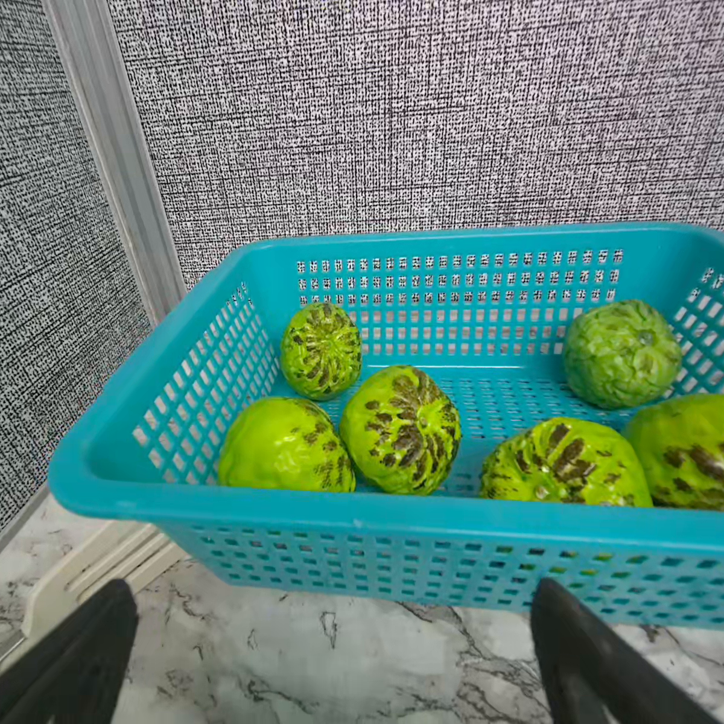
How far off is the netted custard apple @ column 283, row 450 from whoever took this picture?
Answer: 7.7 inches
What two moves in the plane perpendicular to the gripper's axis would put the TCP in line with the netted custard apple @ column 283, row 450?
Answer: left 0.7 inches, down 1.3 inches
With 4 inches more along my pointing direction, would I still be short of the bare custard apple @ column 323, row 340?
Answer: yes
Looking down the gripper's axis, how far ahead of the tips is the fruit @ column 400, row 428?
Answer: 4.5 inches
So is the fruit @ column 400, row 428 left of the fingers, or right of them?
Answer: right
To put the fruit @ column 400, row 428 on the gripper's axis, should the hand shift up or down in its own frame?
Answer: down
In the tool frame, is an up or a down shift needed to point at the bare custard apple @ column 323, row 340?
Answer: down
